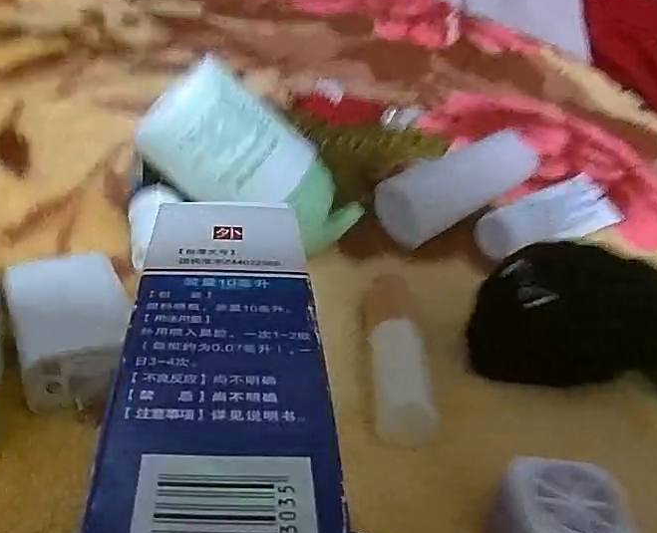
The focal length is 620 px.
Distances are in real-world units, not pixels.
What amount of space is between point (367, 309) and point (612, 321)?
8.6 cm

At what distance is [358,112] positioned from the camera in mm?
276

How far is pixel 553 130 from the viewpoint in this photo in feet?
1.391

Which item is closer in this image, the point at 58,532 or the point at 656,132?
the point at 58,532

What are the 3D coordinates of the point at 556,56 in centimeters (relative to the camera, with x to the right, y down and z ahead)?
(23.8, -21.7, 57.3)

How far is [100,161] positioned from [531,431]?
0.210m

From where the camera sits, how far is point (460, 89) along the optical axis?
0.448m

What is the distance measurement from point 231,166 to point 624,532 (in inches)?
6.66

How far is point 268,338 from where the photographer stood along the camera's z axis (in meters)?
0.087

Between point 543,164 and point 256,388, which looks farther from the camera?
point 543,164

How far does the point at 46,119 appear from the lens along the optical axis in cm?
28.2

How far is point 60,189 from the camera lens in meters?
0.242

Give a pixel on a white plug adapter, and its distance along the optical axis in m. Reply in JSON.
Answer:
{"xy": [59, 326], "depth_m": 0.164}

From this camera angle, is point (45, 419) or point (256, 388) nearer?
point (256, 388)

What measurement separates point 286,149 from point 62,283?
0.094m

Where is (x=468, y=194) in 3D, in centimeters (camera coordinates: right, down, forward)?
(6.7, -3.5, 28.7)

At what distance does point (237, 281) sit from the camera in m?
0.099

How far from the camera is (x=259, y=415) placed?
7.4 cm
